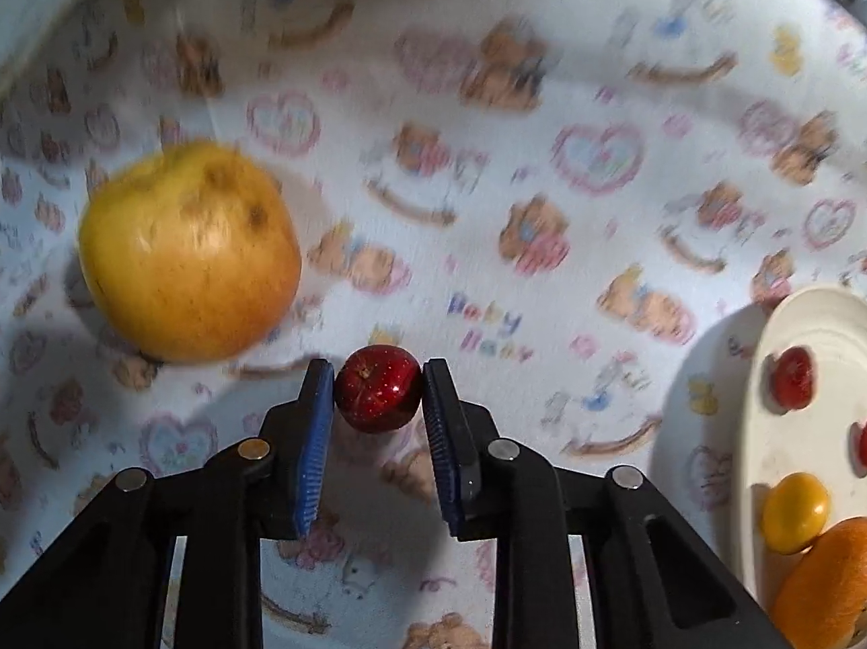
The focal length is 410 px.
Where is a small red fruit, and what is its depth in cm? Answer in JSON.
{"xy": [379, 382], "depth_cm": 11.2}
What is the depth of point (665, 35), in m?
0.09
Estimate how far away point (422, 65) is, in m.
0.13
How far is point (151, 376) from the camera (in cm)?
15.5
